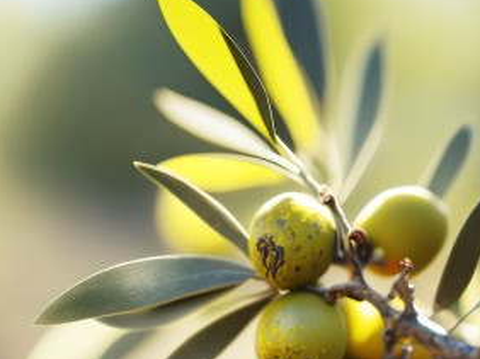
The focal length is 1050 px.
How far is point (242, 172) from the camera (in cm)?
23.8
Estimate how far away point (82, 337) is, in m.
0.23
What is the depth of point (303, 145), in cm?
24.6
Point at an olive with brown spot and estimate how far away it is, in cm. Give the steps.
Position in the image: (293, 240)
Edge pixels: (285, 288), (300, 193)
Size in the image = √((300 - 285)² + (288 - 193)²) = 96 px
Actual size ≈ 1.8 cm
Depth = focal length · actual size / size in the image = 1050 · 1.8 / 96 = 19.7 cm
